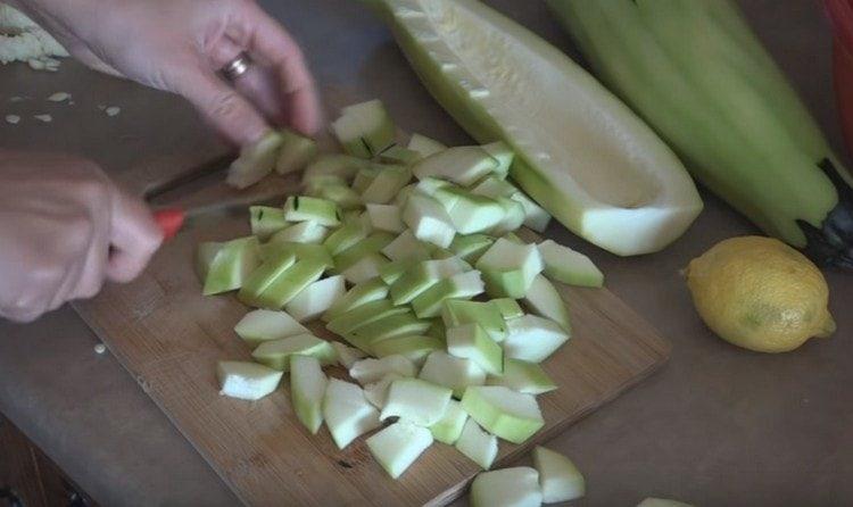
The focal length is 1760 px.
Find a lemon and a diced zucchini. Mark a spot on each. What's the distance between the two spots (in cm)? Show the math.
Lemon: at (760, 294), depth ~ 94.9 cm
Diced zucchini: at (291, 348), depth ~ 95.1 cm
Difference in the image plane ~ 25.4 cm
Depth difference = 95.1 - 94.9 = 0.2 cm
Distance = sqrt(difference in the image plane**2 + depth difference**2) = sqrt(25.4**2 + 0.2**2) = 25.4 cm
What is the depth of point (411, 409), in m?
0.912
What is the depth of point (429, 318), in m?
0.980
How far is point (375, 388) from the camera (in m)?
0.931
